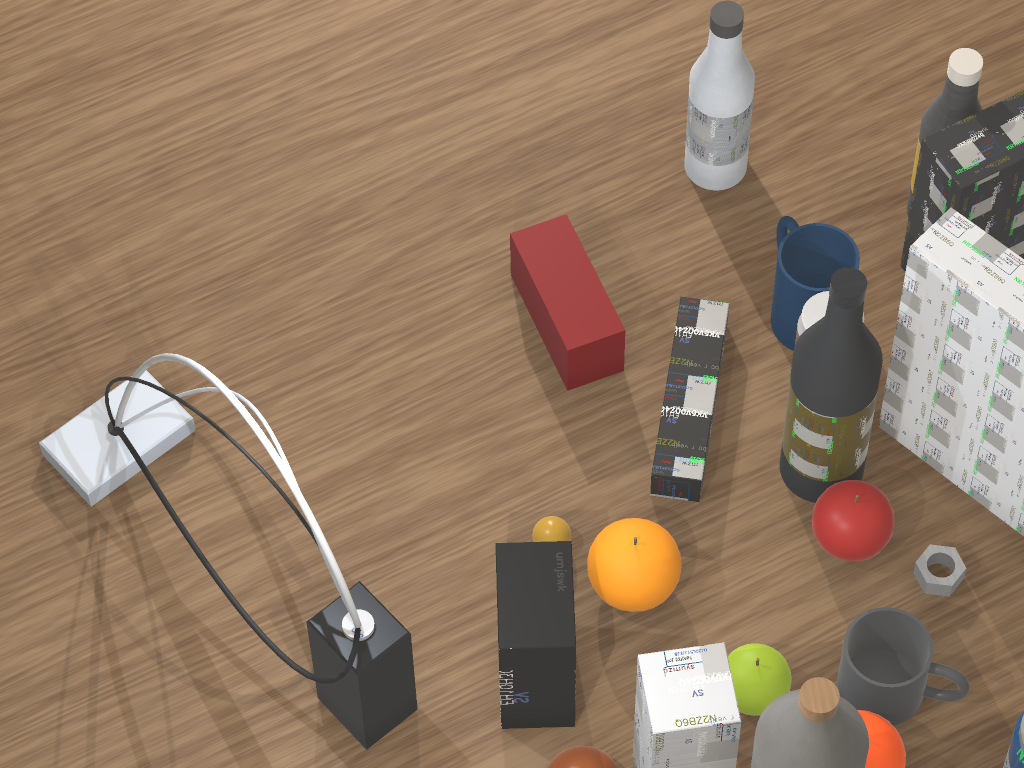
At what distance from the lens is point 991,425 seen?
2638 mm

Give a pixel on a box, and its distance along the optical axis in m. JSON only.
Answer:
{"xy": [686, 709], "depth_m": 2.430}

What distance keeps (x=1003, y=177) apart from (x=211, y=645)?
807mm

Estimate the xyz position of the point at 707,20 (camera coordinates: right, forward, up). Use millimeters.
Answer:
(193, 3036, 359)

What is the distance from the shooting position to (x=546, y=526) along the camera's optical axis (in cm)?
270.0

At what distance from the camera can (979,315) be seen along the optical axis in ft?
8.309

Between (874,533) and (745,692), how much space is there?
190 mm

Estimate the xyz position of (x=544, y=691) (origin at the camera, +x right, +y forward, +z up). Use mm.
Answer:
(27, 2574, -258)

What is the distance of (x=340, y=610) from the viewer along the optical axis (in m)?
2.531

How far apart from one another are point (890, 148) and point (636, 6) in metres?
0.298

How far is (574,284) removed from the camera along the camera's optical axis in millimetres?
2791

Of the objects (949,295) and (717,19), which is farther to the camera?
(717,19)

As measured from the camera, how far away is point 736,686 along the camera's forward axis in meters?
2.601

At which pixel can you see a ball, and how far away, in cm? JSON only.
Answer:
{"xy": [551, 530], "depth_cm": 269.8}

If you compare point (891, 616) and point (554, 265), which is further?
point (554, 265)

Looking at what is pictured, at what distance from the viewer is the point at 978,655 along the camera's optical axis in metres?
2.666

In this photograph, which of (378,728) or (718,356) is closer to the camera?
(378,728)

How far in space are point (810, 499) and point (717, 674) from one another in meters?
0.341

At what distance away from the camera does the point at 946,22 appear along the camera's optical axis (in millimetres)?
3031
